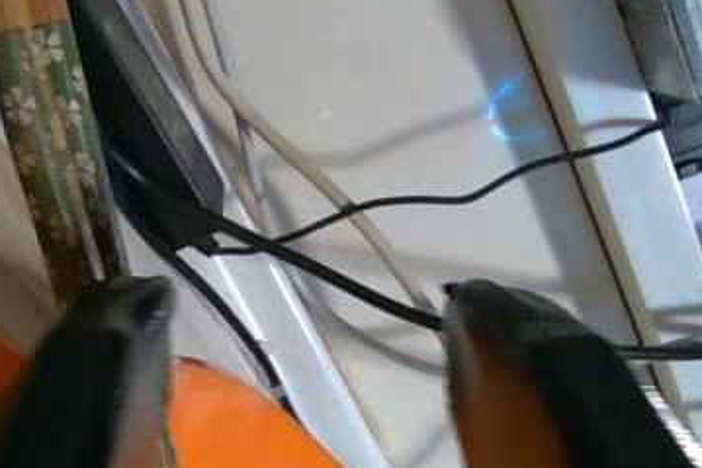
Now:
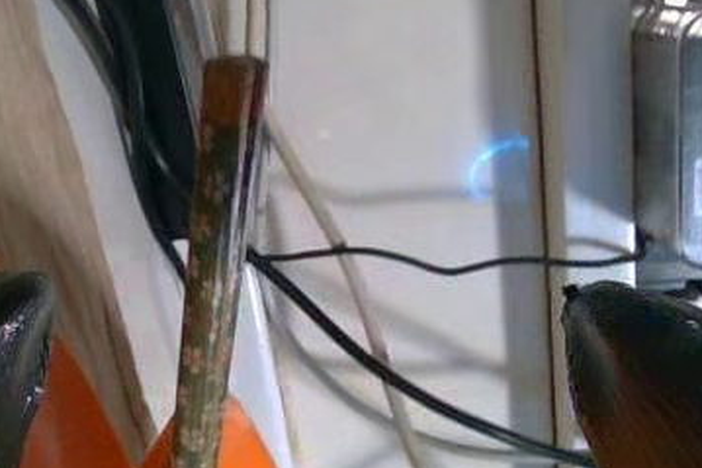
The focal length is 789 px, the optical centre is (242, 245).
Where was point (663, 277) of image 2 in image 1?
[699, 141]
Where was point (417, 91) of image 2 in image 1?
[379, 27]
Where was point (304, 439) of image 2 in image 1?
[381, 417]
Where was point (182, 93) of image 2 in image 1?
[135, 98]
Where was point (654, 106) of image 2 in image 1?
out of view
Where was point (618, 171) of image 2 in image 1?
[612, 41]
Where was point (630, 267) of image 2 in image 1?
[659, 137]
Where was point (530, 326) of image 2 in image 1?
[575, 231]
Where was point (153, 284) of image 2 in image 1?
hidden
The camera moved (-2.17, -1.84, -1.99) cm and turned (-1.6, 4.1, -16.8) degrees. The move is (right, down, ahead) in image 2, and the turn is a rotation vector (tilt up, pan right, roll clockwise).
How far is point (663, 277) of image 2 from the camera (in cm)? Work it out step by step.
Match in image 1: (699, 141)
Lens distortion: small
With the camera's turn undone = (699, 141) rotated by (1.6, -4.1, 16.8) degrees = (641, 247)
Shift in y = 247 - 277 = -30 px
Pixels from centre = 247 - 245 = 2 px
Depth = (focal length × move down - pixels from centre × move ahead) / shift = (789 × (-1.84) - 2 × (-1.99)) / (-30) = (-1451.76 - (-3.98)) / (-30) = -1447.78 / (-30) = 48.3 cm
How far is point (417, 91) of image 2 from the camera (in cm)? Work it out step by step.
Match in image 1: (379, 27)
Lens distortion: small
With the camera's turn undone = (379, 27) rotated by (1.6, -4.1, 16.8) degrees = (383, 47)
Shift in y = 47 - 91 = -44 px
Pixels from centre = 47 - 245 = -198 px
Depth = (focal length × move down - pixels from centre × move ahead) / shift = (789 × (-1.84) - (-198) × (-1.99)) / (-44) = (-1451.76 - 394.02) / (-44) = -1845.78 / (-44) = 41.9 cm
